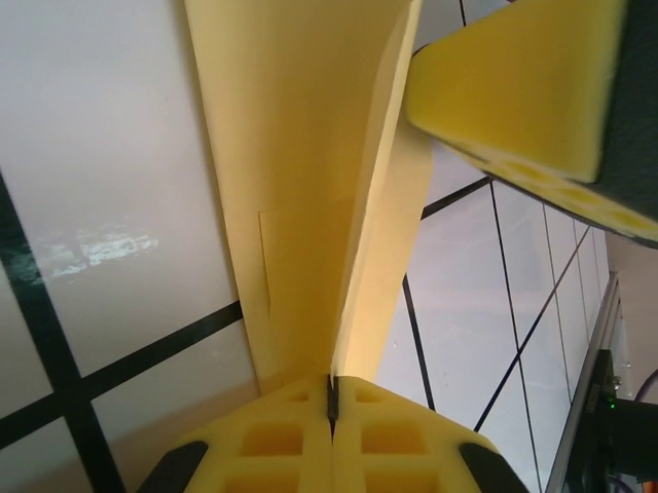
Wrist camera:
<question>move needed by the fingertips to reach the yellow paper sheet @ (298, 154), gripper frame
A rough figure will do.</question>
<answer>8 mm to the left, 50 mm up, 26 mm forward</answer>
